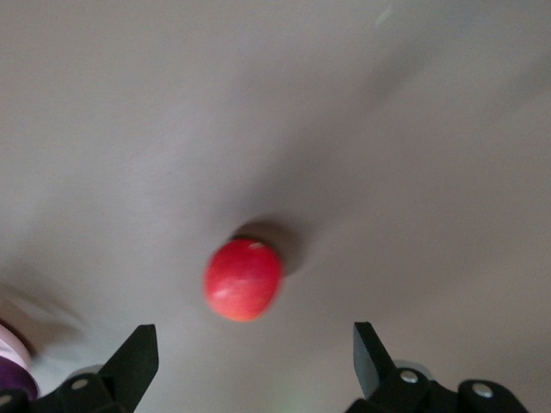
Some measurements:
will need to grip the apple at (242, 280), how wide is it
6.9 cm
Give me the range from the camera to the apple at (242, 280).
29.1 cm
